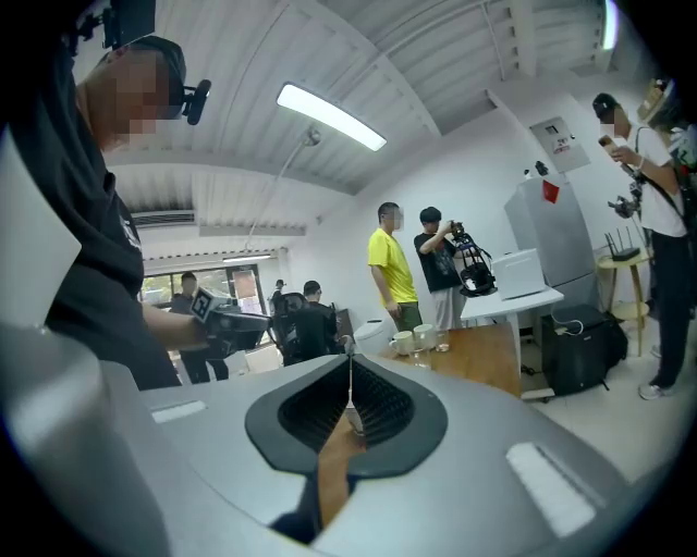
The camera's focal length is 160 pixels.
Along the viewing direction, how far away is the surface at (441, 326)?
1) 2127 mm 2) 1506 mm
2) 1506 mm
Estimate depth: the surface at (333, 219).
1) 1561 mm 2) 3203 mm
2) 3203 mm
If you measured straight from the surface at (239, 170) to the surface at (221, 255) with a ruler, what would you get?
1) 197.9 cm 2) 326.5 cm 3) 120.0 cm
2) 326.5 cm
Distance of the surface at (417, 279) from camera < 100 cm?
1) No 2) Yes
1) No
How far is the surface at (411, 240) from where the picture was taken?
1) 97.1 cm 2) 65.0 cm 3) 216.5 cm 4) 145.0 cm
3) 216.5 cm
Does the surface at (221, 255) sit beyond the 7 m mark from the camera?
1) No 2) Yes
1) No
